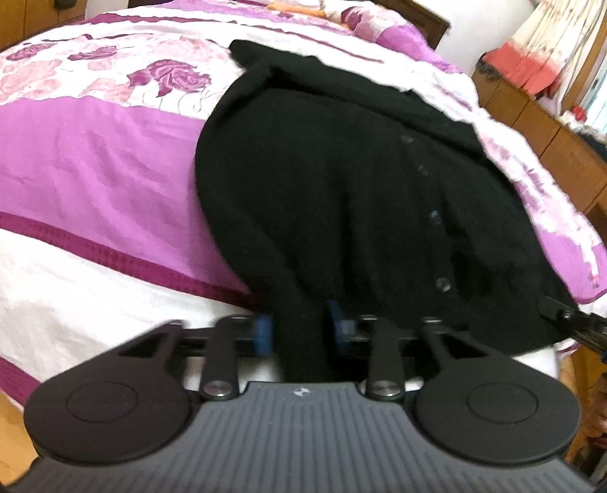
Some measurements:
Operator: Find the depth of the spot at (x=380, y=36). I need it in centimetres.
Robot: 99.7
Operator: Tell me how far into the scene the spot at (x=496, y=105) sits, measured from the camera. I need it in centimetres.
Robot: 172.7
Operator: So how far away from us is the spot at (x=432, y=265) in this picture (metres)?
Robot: 0.194
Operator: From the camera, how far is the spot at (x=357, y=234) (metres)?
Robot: 0.177
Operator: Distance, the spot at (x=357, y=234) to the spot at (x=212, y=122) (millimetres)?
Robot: 135
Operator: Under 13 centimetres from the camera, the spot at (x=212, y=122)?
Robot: no
